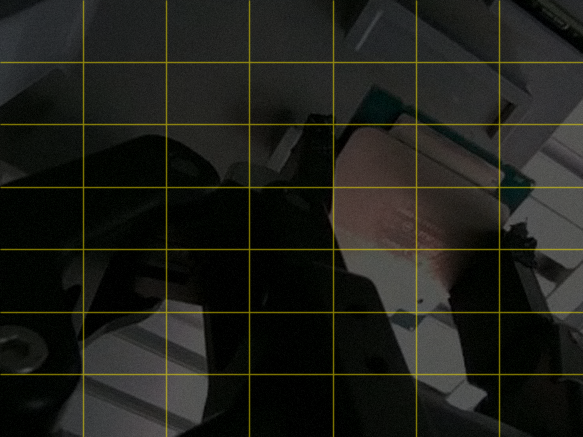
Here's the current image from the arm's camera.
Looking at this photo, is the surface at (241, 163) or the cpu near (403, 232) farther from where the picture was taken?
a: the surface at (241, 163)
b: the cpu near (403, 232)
b: the cpu near (403, 232)
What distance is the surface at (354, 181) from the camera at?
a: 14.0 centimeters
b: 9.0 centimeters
a: 14.0 centimeters
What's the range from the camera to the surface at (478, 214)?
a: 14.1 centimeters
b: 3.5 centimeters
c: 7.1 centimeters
a: 14.1 centimeters
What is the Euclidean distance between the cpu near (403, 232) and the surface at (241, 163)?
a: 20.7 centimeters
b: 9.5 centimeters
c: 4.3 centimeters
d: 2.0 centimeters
c: 4.3 centimeters
